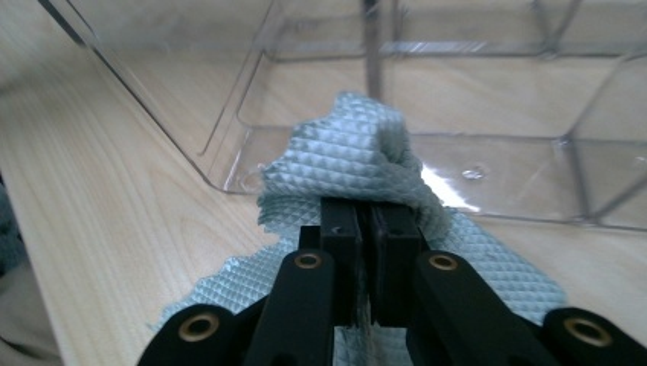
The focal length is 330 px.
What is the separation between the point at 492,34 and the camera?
0.196 m

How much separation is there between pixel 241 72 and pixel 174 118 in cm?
5.1

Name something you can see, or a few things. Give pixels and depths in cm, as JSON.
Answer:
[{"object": "cloth", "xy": [344, 153], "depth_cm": 9.2}]

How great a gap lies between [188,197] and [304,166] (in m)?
0.096

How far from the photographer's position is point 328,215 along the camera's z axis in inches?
3.36

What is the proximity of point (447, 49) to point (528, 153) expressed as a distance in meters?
0.082

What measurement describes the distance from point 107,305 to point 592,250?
19.9 centimetres

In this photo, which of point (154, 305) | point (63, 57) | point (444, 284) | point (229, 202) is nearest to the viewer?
point (444, 284)

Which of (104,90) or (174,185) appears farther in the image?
(104,90)

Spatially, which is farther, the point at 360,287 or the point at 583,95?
the point at 583,95

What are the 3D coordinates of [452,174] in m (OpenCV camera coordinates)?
(0.059, -0.004, 0.151)

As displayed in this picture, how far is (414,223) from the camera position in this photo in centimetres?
8.0

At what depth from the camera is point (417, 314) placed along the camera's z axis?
2.83 inches

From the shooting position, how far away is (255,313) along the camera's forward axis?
66mm

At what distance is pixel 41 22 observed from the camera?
0.957ft

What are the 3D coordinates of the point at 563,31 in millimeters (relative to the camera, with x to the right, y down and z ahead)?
(138, -88, 188)

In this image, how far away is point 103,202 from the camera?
0.174 m

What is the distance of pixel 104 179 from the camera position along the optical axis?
0.182m
